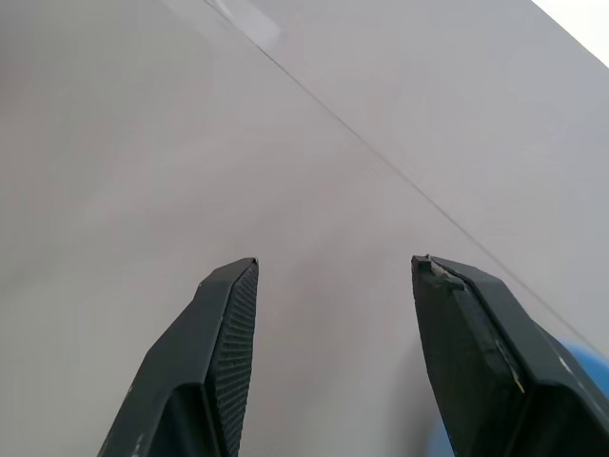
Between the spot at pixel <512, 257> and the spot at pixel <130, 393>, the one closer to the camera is the spot at pixel <130, 393>.
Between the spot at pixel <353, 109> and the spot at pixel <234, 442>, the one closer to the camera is the spot at pixel <234, 442>.
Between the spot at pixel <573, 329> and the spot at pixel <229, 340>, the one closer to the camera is the spot at pixel <229, 340>.
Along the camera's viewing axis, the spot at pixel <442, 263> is 8.6 cm out.
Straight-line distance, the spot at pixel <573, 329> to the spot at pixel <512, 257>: 6.7 cm.
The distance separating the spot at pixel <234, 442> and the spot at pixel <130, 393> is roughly 2.3 cm.
